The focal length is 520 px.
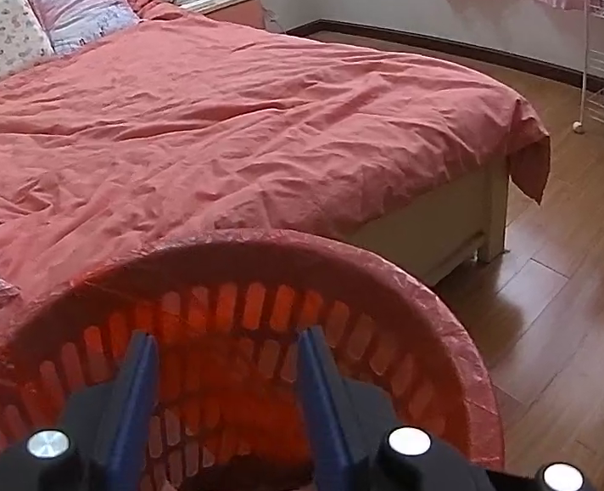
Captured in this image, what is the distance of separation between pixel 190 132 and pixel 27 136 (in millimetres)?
576

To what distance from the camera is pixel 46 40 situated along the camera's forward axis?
1910 mm

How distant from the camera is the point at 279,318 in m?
0.337

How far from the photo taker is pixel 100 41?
1.959 m

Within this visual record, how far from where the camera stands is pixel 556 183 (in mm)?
1534

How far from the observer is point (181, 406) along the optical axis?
0.378 meters

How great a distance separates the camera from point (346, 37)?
2954mm

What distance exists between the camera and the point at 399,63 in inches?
45.76

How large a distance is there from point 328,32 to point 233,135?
237.6cm

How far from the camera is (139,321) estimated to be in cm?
32.9

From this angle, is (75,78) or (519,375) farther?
(75,78)

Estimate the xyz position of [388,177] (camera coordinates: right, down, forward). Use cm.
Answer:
(14.6, -11.1, 85.9)

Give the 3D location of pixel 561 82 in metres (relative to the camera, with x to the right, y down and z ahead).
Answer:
(1.215, -0.718, 2.109)

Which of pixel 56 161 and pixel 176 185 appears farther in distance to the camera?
pixel 56 161

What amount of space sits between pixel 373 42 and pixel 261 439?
2.811 meters

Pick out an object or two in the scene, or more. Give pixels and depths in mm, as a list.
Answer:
- coral-covered bed [199,140]: 1029 mm

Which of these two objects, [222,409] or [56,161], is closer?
[222,409]

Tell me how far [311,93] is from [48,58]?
141.3 cm
